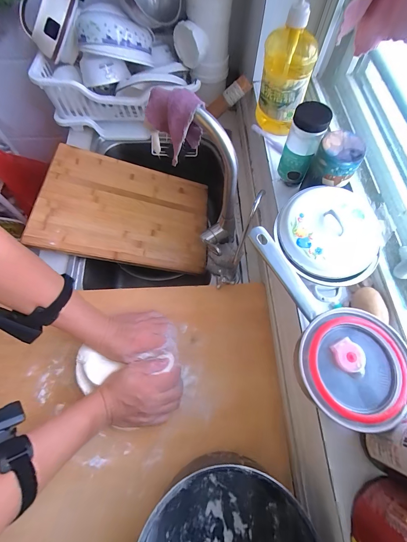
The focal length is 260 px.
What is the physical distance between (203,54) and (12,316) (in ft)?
2.609

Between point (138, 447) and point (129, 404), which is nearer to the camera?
point (129, 404)

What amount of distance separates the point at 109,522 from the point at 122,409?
18.2 cm

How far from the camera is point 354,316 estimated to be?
0.341 m

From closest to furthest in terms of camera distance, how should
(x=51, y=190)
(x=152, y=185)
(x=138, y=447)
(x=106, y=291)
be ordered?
(x=138, y=447), (x=106, y=291), (x=51, y=190), (x=152, y=185)

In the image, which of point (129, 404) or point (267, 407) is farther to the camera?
point (267, 407)

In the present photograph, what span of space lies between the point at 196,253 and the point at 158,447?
457 millimetres

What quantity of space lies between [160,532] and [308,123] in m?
0.697

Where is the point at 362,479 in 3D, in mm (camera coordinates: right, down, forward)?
(203, 260, 348)

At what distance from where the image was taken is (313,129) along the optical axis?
39.3cm

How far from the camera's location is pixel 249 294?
598 mm

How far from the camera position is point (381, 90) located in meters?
0.586

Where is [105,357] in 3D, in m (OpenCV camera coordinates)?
(-0.178, 0.155, 0.512)

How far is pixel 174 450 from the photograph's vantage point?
1.676 feet

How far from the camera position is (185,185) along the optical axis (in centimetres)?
84.7

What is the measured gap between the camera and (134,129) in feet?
2.653

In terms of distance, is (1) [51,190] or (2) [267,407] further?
(1) [51,190]

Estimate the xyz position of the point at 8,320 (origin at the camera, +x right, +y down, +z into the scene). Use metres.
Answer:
(-0.293, 0.071, 0.421)

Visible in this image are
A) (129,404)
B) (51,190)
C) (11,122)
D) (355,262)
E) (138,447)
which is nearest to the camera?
(355,262)

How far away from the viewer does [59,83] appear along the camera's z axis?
67.4 cm

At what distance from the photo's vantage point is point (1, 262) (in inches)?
13.14

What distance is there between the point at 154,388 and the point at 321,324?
0.296 metres

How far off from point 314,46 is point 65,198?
0.646 m
